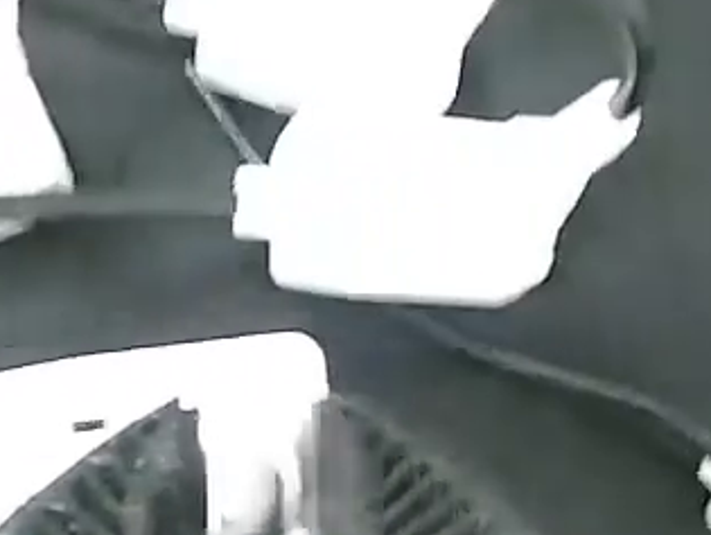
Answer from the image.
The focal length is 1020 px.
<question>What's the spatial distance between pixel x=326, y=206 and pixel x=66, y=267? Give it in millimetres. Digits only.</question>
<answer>51</answer>
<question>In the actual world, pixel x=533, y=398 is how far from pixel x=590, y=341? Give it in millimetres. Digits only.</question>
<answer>16</answer>
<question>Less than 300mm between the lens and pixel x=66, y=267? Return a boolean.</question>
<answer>true</answer>
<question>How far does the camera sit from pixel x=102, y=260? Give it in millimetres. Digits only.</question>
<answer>195</answer>
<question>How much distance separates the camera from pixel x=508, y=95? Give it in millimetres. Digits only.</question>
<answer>216</answer>
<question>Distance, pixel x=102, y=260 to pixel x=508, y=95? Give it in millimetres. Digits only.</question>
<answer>90</answer>
